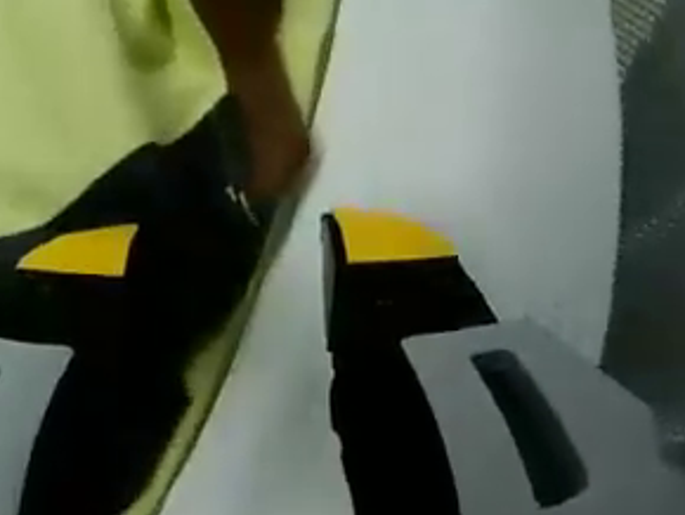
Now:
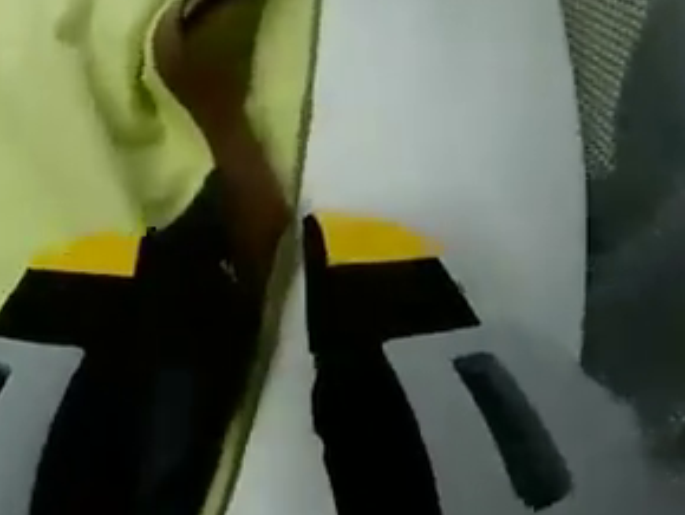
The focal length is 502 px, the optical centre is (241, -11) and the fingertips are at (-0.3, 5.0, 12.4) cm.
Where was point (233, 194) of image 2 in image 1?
[253, 124]
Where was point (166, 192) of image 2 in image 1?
[173, 110]
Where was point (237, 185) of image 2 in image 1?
[257, 116]
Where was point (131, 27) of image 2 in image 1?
out of view
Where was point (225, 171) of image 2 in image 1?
[239, 99]
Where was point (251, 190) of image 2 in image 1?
[270, 123]
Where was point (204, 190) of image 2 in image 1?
[213, 113]
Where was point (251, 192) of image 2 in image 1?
[270, 126]
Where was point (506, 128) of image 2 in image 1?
[540, 112]
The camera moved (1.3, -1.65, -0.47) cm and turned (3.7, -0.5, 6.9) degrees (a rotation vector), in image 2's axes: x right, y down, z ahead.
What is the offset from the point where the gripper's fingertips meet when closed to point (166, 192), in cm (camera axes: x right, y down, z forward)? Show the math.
Same point in image 1: (173, 110)
Lens distortion: too large to triangulate
Estimated depth: about 15.3 cm
Right of the camera: about -2.4 cm
Down from the camera: about 6.6 cm
From the fingertips = (right, down, depth) - fingertips = (-2.4, 6.6, 15.3) - (-0.3, 5.0, 12.4) = (-2.1, 1.6, 2.9) cm
Between the fingers? no
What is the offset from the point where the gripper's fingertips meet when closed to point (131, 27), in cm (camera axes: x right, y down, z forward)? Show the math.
Same point in image 1: out of view, so can't triangulate
Estimated depth: about 19.6 cm
Right of the camera = (x - centre x) * depth / focal length = (131 - 241) * 19.6 / 502 = -4.3 cm
Down from the camera = (y - centre y) * depth / focal length = (27 - (-11)) * 19.6 / 502 = 1.5 cm
From the fingertips = (right, down, depth) - fingertips = (-4.3, 1.5, 19.6) - (-0.3, 5.0, 12.4) = (-4.0, -3.5, 7.2) cm
Between the fingers? no
